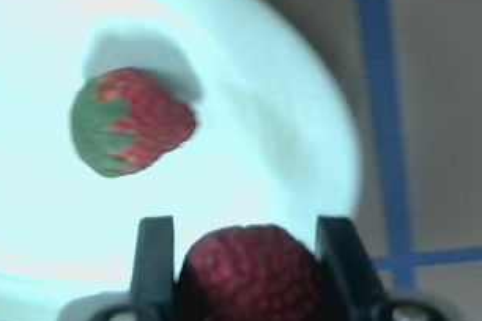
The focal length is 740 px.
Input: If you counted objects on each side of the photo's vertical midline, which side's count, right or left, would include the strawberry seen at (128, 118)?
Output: Left.
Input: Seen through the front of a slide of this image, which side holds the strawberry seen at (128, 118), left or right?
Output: Left.
